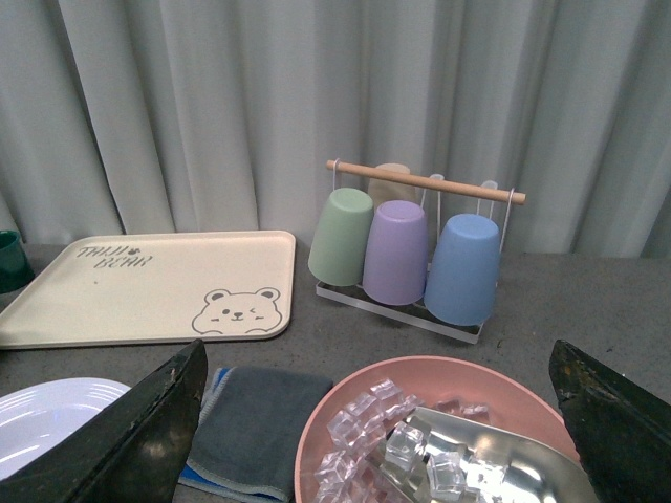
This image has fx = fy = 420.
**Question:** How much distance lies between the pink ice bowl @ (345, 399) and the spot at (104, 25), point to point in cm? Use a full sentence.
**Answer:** The real-world distance between the pink ice bowl @ (345, 399) and the spot at (104, 25) is approximately 53.5 centimeters.

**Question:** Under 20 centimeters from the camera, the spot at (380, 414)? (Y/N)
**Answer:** N.

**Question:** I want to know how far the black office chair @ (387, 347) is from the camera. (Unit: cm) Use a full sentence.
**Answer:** No black office chair in view, so I can't say.

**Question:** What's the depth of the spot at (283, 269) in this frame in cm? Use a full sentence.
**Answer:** Measured from the camera, the spot at (283, 269) is 63.3 centimeters away.

